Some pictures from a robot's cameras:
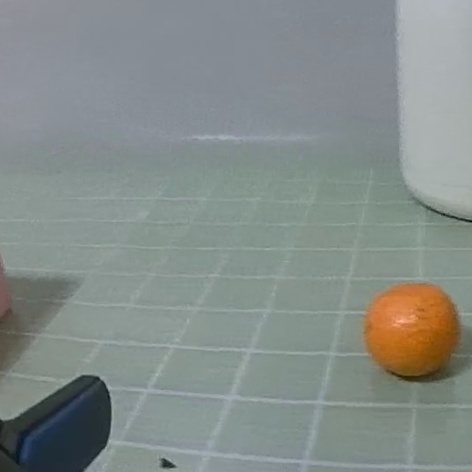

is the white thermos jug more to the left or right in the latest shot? Right
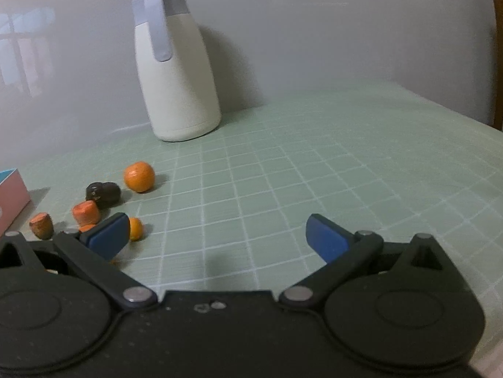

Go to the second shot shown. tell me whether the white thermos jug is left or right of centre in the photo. Left
